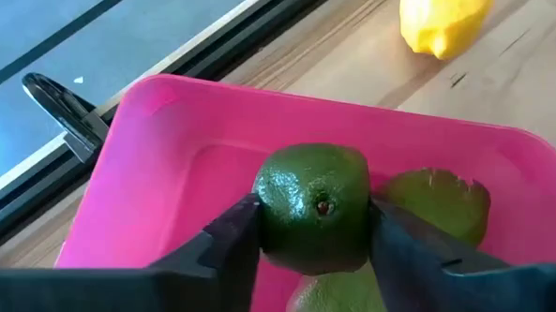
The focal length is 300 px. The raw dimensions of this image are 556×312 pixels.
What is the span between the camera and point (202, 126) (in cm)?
18.2

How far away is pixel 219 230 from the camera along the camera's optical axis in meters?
0.076

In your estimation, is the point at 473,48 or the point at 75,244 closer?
the point at 75,244

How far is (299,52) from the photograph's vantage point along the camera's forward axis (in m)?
0.214

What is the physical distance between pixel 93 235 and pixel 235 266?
0.103 m

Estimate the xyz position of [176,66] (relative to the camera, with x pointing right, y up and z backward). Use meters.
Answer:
(-0.069, 0.061, -0.208)

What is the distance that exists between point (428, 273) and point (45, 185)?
0.224 metres

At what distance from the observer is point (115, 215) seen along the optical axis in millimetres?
151

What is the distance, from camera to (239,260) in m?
0.075

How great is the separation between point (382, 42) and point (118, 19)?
156.7 cm

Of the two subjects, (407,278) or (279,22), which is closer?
(407,278)

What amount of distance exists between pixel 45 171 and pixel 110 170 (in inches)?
3.41

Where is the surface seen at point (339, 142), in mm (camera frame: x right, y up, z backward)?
(32, 7, -157)

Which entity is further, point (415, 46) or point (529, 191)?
point (415, 46)

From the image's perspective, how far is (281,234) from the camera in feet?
0.304

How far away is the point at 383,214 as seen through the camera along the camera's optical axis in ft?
0.281

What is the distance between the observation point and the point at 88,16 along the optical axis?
145.8cm
